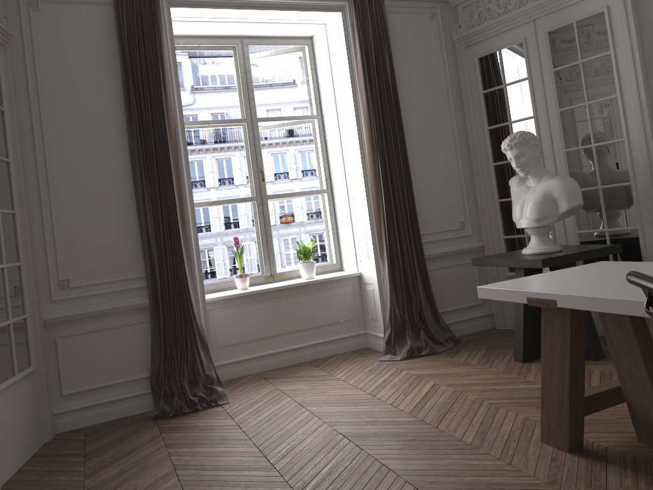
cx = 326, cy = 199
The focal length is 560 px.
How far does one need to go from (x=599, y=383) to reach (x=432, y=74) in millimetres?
3033

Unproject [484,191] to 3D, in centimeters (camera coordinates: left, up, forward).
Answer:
(-146, 7, 520)

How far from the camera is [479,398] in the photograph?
3.42m

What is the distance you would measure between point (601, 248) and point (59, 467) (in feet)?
12.2

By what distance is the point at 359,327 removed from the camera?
516cm

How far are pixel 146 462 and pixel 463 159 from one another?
3.70 meters

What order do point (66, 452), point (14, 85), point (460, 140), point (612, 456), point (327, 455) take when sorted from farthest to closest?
1. point (460, 140)
2. point (14, 85)
3. point (66, 452)
4. point (327, 455)
5. point (612, 456)

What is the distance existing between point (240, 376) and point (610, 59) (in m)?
3.84

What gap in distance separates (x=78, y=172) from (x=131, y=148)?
40 centimetres

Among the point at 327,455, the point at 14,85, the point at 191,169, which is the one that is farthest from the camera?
the point at 191,169

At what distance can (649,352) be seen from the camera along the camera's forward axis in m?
2.53

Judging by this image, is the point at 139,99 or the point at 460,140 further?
the point at 460,140

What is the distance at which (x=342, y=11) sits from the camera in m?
4.98

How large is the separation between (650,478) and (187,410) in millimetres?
2802

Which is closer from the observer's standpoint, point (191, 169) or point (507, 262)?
point (507, 262)

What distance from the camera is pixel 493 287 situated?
2811 mm

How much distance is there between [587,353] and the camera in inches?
154

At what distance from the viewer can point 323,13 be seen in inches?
199

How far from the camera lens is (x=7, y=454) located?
3131 mm

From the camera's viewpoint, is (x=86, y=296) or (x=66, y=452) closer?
(x=66, y=452)

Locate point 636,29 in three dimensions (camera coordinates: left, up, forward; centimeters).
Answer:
(-225, 123, 409)

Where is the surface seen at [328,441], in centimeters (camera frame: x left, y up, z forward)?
(-1, -131, 306)

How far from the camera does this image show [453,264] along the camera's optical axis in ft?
17.0
